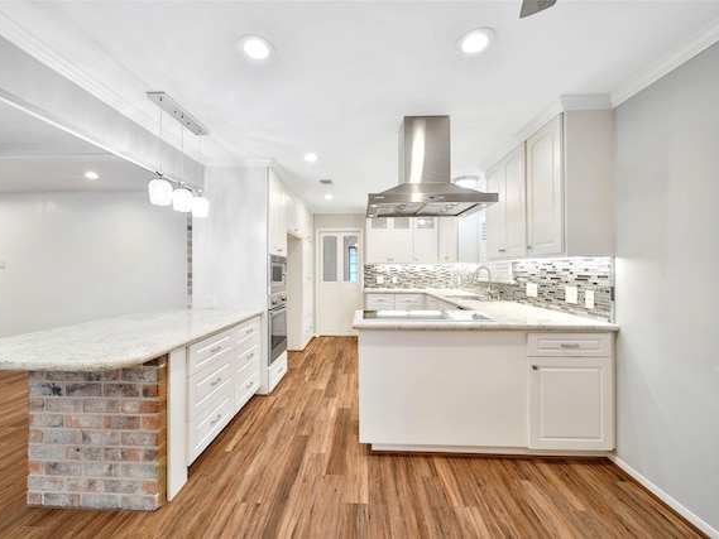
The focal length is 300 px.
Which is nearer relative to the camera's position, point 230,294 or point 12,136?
point 12,136

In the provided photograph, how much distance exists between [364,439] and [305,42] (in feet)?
7.89

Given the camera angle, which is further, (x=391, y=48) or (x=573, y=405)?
(x=573, y=405)

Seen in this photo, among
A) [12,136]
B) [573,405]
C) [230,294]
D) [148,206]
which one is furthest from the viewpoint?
[230,294]

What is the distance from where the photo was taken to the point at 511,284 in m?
3.54

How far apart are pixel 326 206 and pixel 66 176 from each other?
3.66 meters

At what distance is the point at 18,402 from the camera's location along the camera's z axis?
2623 mm

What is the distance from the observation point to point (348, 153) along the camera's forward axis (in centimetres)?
291

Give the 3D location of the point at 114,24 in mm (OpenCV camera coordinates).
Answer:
(-1144, -1141, 1327)

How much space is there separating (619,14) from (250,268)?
304 cm

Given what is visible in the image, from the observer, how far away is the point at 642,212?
1887 mm

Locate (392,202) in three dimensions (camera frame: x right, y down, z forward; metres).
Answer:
(0.24, -0.50, 2.24)

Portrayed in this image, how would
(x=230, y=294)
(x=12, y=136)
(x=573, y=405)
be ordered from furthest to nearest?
(x=230, y=294) > (x=573, y=405) > (x=12, y=136)

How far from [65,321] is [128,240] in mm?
734

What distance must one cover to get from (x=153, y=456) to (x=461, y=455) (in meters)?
1.91

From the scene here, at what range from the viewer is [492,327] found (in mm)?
2067

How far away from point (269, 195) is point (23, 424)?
282cm

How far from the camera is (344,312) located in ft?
19.0

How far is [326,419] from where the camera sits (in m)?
2.57

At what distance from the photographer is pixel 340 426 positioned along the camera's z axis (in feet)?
8.11

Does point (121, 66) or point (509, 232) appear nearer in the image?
point (121, 66)

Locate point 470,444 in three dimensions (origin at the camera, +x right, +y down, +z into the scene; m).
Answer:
(0.75, 1.20, 2.08)

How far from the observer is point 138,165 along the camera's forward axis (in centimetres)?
222
